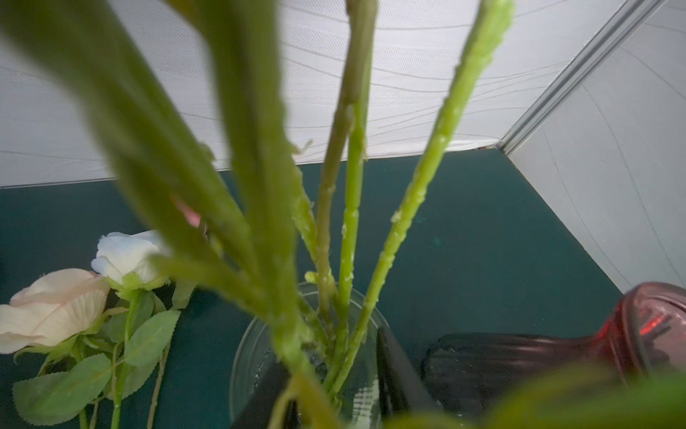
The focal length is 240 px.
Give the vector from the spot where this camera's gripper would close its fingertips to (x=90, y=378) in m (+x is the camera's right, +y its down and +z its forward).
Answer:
(-0.212, 0.085, 0.109)

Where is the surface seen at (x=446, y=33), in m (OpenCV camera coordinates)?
(0.144, -0.220, 0.322)

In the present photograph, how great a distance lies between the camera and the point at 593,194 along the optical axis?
0.451 m

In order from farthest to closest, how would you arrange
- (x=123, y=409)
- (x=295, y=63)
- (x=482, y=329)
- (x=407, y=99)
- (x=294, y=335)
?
(x=407, y=99) → (x=482, y=329) → (x=295, y=63) → (x=123, y=409) → (x=294, y=335)

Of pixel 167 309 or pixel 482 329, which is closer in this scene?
pixel 167 309

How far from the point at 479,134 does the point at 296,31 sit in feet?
1.429

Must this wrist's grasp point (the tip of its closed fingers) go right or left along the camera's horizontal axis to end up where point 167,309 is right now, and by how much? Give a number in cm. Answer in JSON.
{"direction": "left", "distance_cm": 18.3}

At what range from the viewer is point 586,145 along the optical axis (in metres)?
0.450

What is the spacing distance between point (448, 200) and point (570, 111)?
29.9 centimetres

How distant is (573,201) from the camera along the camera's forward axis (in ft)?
1.574

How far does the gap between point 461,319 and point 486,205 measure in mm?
223

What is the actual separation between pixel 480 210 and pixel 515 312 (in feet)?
0.547

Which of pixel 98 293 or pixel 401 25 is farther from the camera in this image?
pixel 401 25

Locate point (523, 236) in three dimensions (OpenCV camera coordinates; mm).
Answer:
(327, 47, 427)

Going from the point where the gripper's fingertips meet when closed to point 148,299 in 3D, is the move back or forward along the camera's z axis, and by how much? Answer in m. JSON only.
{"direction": "forward", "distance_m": 0.149}

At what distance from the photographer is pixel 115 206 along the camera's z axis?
0.995 ft

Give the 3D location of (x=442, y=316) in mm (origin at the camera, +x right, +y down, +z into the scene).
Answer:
(137, 135, 319)

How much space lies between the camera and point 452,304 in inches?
13.04

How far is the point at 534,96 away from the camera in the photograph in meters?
0.478

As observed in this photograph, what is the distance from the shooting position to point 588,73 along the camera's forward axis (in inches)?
16.94

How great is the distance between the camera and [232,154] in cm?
7.7

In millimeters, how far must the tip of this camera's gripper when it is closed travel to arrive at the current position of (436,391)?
231

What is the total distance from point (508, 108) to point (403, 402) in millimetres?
583

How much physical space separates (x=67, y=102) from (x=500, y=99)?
0.632m

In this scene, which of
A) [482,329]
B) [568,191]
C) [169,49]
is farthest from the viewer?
[568,191]

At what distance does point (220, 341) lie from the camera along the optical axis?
9.95 inches

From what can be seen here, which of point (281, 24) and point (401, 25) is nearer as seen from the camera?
point (281, 24)
